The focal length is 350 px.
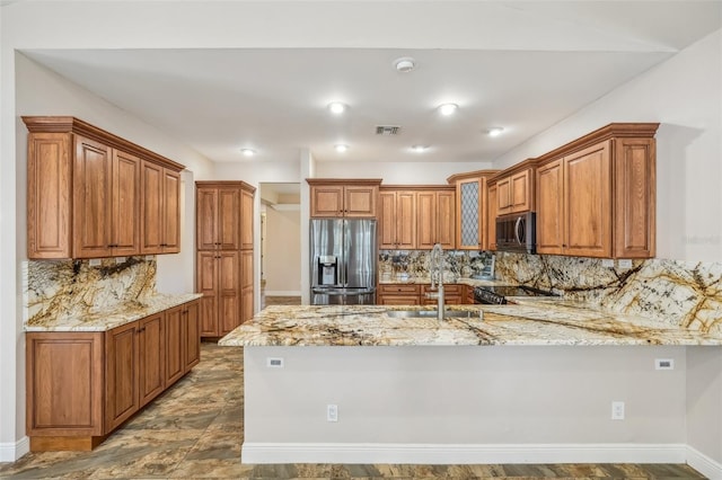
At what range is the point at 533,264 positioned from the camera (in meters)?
4.46

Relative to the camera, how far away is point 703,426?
2.33 m

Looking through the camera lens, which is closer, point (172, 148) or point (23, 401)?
point (23, 401)

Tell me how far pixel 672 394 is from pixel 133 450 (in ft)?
12.7

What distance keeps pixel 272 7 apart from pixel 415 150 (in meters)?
3.03

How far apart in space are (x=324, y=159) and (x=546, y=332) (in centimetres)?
431

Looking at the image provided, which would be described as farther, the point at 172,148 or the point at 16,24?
the point at 172,148

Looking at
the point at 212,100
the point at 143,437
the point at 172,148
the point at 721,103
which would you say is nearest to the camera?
the point at 721,103

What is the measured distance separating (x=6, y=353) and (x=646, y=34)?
197 inches

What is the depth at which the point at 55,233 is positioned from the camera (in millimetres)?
2568

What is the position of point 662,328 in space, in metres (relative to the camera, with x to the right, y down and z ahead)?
(2.02, 0.59, 2.38)

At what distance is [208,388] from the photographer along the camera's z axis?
3717mm

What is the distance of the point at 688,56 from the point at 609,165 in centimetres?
84

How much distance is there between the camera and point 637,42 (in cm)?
251

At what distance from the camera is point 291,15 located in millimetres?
2473

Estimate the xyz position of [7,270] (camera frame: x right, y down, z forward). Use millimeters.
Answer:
(-2474, 217, 2480)

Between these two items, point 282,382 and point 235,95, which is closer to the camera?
point 282,382

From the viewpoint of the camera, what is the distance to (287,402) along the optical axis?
7.97 feet

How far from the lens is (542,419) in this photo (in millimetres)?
2439

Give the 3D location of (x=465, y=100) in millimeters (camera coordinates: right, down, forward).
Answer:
(991, -1323, 3367)

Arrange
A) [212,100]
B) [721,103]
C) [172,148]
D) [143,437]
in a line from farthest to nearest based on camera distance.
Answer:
[172,148] → [212,100] → [143,437] → [721,103]

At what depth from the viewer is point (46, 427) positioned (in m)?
2.55

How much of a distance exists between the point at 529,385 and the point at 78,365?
3211 mm
